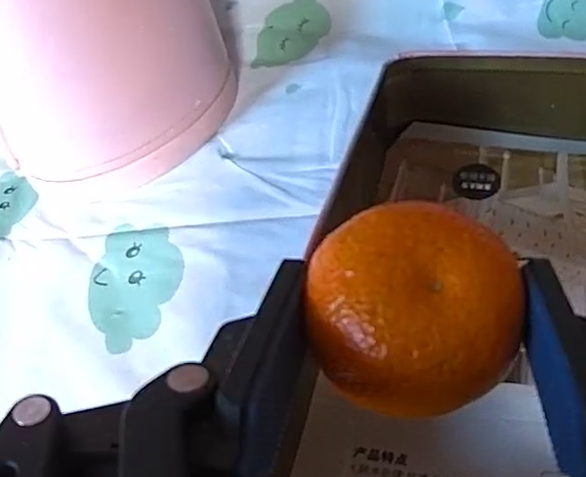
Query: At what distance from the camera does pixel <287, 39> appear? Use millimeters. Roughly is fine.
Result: 314 millimeters
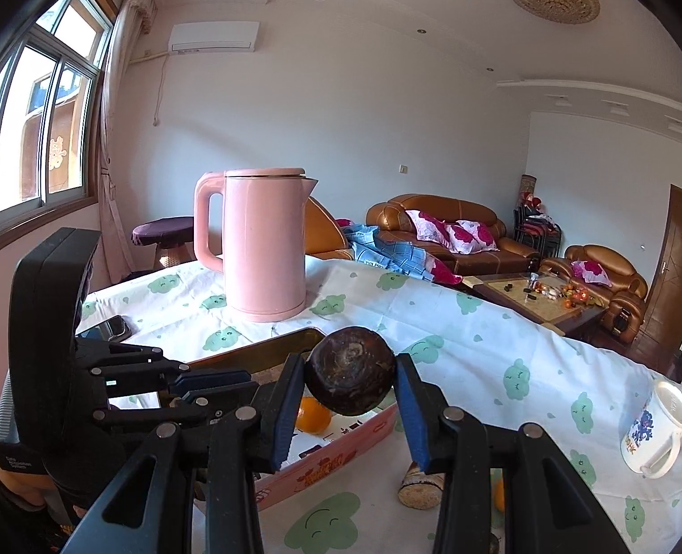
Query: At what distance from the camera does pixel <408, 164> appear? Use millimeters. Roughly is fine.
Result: 2788 millimeters
